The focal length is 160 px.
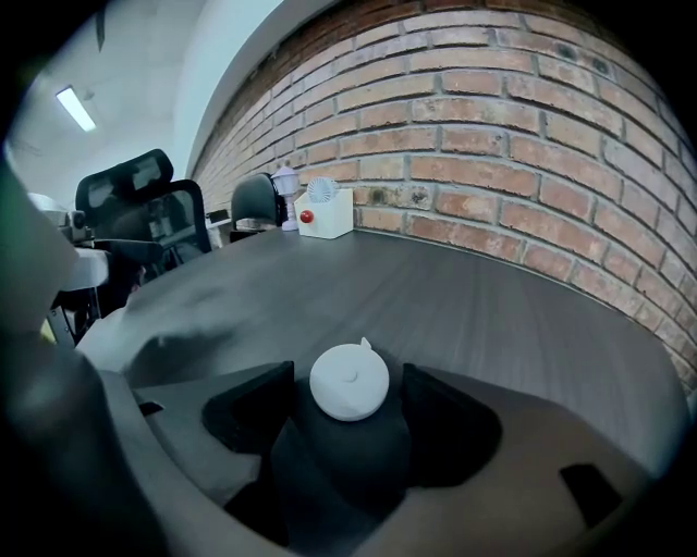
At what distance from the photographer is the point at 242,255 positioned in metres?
0.33

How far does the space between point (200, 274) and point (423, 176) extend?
0.49 metres

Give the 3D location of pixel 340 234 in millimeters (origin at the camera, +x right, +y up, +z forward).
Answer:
(-22, 114, 386)

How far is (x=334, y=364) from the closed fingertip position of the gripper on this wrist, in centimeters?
0.7

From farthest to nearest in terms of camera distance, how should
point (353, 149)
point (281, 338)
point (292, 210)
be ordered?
point (292, 210), point (353, 149), point (281, 338)

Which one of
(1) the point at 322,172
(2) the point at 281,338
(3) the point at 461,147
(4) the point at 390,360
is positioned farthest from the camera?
(1) the point at 322,172

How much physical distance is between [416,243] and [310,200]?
0.837 feet

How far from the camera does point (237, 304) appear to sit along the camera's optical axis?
0.19 metres

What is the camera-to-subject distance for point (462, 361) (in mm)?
110

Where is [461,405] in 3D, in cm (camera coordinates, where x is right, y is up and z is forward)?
(4.1, -4.6, 4.5)

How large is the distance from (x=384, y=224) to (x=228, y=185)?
1.12 metres

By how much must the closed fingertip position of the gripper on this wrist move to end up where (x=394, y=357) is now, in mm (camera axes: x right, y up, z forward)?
(43, -7, 15)

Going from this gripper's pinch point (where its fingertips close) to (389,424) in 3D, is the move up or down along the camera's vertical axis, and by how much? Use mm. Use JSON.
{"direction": "down", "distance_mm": 34}

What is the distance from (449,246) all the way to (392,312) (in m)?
0.24

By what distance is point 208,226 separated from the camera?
0.96 metres

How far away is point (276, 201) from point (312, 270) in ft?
1.49

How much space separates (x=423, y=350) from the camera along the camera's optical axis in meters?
0.12

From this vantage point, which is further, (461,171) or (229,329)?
(461,171)

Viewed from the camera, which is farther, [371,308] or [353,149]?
[353,149]

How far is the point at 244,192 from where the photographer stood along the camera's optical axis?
0.63 m

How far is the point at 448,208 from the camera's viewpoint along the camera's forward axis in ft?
0.92

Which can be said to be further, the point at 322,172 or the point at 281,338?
the point at 322,172

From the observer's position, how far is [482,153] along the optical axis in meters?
0.19

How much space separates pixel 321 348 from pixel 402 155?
373 millimetres

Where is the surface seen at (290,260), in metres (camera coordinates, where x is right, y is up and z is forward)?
(-0.107, 0.038, 0.286)

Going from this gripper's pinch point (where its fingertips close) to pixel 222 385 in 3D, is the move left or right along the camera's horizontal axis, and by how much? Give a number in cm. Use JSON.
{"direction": "left", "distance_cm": 4.4}

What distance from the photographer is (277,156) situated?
0.49 meters
